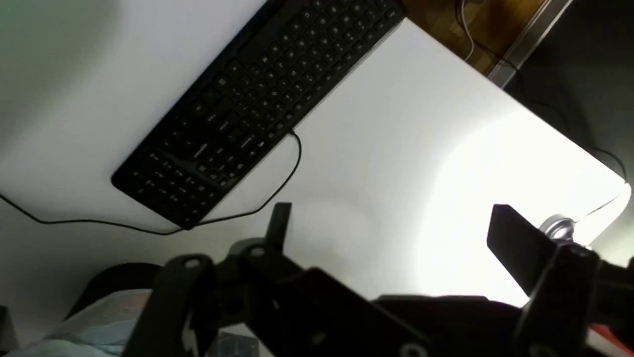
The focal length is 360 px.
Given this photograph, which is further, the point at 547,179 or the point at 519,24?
the point at 519,24

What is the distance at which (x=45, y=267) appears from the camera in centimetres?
56.4

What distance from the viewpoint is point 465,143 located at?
634 mm

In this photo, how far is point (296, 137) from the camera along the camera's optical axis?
0.543 metres

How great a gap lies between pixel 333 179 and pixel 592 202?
2.021 ft

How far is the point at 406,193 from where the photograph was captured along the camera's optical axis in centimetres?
66.2

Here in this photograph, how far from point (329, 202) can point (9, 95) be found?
45.4 centimetres

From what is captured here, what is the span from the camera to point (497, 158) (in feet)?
2.199

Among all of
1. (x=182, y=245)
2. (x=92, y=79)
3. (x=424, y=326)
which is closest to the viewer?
(x=424, y=326)

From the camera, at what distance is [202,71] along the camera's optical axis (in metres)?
0.467

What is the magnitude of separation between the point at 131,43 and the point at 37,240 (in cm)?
33.4

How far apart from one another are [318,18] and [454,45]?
102.6 centimetres

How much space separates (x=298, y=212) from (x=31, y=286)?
0.436m

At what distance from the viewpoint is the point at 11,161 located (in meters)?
0.471

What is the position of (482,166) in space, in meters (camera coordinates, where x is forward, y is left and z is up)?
(0.671, -0.299, 0.024)

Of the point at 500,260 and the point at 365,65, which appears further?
the point at 365,65

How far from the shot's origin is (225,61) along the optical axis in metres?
0.461

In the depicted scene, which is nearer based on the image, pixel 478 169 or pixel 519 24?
pixel 478 169

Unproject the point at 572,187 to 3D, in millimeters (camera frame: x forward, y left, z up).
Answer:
(762, -530, -15)

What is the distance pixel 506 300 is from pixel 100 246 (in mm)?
926

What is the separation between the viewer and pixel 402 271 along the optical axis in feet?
2.549

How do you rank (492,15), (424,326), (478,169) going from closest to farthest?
1. (424,326)
2. (478,169)
3. (492,15)

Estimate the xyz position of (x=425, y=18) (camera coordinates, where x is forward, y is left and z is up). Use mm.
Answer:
(1230, -356, 547)
